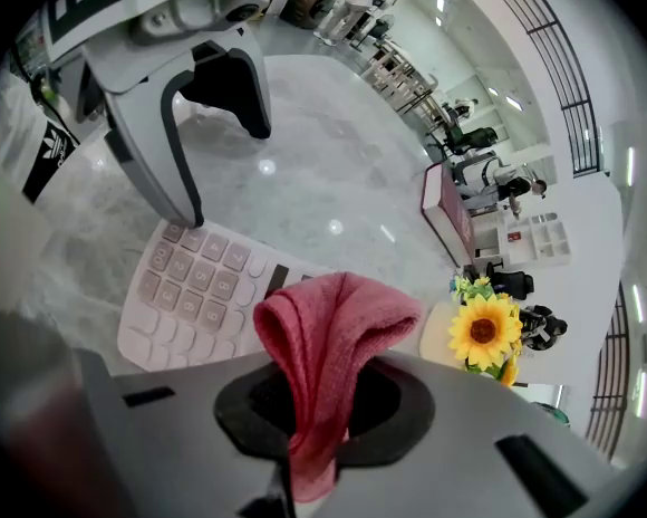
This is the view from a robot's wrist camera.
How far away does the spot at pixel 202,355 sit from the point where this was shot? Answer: about 9.0 centimetres
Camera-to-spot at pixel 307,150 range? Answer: about 18.0 centimetres
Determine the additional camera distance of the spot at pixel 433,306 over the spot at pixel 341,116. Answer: about 5.7 centimetres
